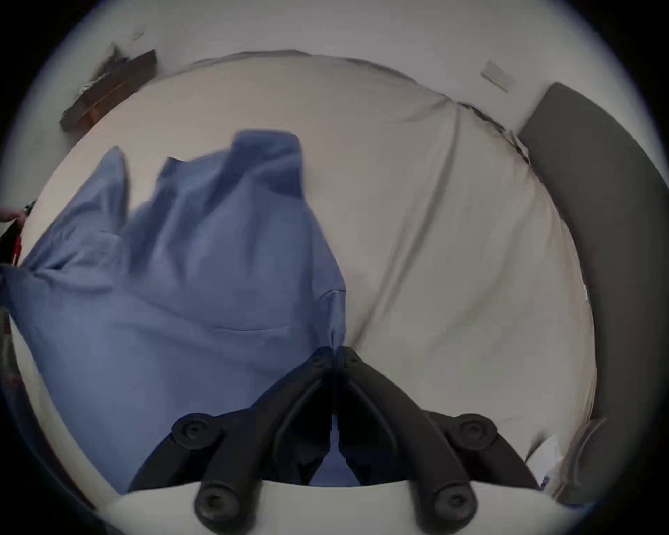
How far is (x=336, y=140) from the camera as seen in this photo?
0.20m

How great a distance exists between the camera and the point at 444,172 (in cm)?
22.0

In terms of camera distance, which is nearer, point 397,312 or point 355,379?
point 355,379

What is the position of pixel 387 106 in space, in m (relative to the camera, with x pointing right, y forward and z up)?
(0.104, 0.292, 0.315)

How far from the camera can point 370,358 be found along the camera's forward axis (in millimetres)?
118

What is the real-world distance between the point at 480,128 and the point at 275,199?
717 millimetres

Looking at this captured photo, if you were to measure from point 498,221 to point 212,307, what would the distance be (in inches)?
13.31

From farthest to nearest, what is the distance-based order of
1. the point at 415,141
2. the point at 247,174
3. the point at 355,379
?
the point at 415,141 → the point at 247,174 → the point at 355,379

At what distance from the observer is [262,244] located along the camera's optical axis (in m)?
0.14

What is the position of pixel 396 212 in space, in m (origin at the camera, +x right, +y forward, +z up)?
(0.056, 0.170, 0.050)

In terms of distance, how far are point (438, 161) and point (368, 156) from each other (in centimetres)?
11.8

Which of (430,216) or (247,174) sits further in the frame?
(430,216)

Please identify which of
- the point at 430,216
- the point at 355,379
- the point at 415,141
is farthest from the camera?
the point at 415,141

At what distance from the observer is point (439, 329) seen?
134mm

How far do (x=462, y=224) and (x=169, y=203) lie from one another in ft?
0.97

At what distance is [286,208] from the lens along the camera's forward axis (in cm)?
14.9

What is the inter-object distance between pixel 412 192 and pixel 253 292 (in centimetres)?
17.6

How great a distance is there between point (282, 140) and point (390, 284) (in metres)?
0.17

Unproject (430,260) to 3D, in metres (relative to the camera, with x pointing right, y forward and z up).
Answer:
(0.082, 0.156, 0.006)

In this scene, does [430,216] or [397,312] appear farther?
[430,216]

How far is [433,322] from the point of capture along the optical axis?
0.444 feet

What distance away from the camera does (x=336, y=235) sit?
148mm

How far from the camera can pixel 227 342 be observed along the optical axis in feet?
0.38
